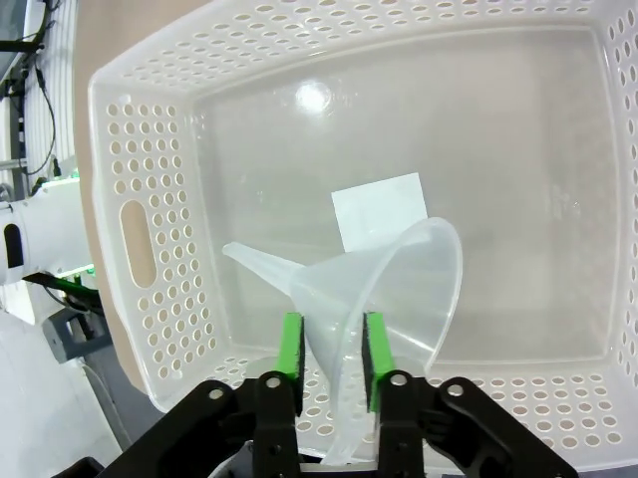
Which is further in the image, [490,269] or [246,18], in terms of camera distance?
[490,269]

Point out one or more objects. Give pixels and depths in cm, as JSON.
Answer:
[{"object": "funnel", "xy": [399, 289], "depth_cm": 18.4}]

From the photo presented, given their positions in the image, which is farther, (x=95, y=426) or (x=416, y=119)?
(x=95, y=426)

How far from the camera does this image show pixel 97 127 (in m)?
0.173

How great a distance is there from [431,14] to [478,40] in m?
0.029

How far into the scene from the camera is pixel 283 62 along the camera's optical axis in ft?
0.639

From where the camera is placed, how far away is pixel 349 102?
0.619ft

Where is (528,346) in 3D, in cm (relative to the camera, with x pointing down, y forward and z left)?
(5.6, 17.5, -11.6)

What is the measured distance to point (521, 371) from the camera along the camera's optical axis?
6.98 inches

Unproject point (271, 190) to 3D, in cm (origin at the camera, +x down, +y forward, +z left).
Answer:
(-3.4, 22.0, 3.0)

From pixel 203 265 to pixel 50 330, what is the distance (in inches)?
66.35

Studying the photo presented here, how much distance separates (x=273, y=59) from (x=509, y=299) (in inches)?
7.42

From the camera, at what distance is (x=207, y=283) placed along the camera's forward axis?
9.93 inches

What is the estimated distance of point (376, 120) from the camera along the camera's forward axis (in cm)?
18.5

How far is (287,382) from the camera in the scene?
104 millimetres

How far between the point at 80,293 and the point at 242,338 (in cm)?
41.2

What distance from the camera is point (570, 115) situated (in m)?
0.142

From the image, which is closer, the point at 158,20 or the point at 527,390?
the point at 527,390
